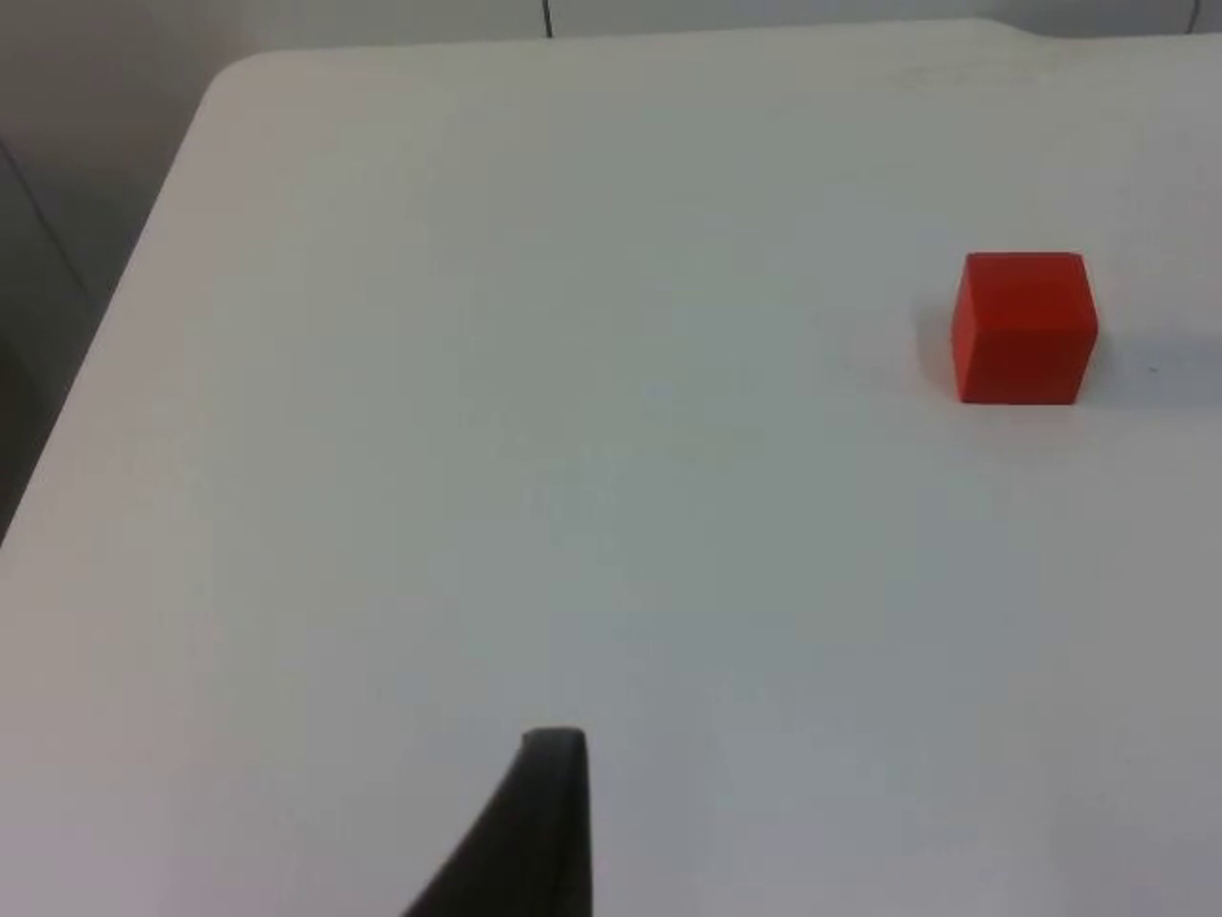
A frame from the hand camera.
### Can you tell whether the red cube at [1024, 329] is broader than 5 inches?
no

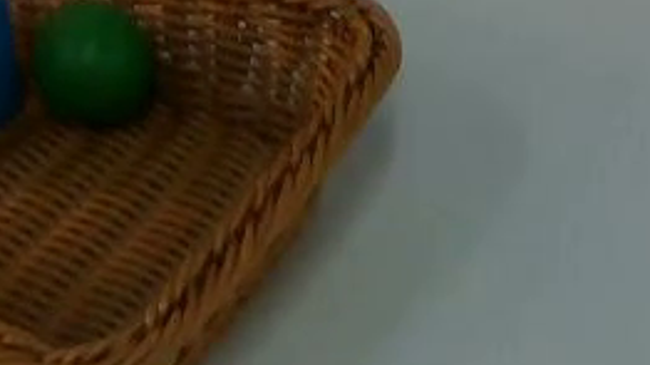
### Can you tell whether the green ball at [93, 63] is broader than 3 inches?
no

